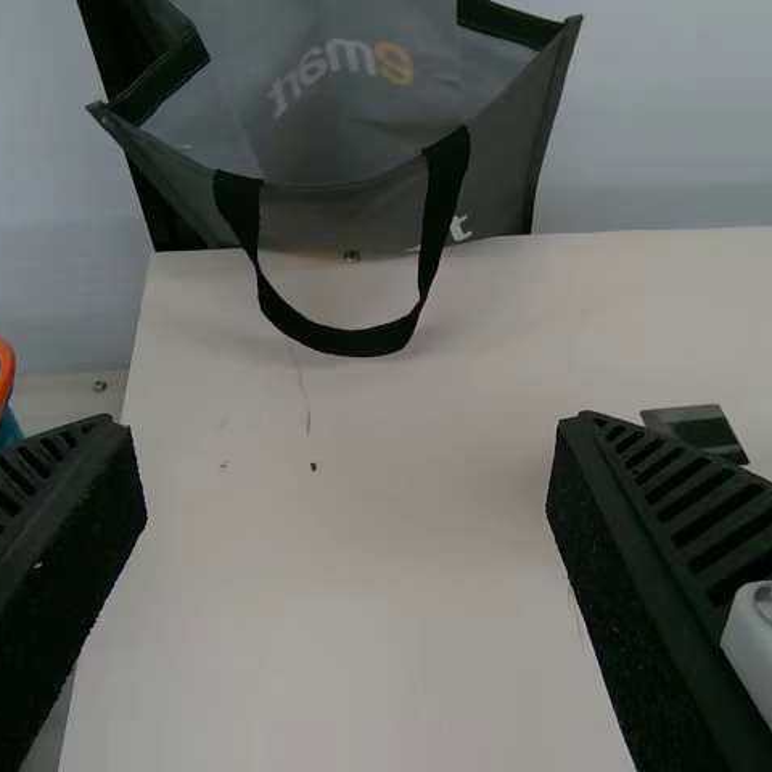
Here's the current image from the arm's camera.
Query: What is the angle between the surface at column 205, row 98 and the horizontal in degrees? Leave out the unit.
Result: 75
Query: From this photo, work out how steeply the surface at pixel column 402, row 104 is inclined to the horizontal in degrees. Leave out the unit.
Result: 70
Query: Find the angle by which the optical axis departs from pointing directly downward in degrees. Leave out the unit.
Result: 38
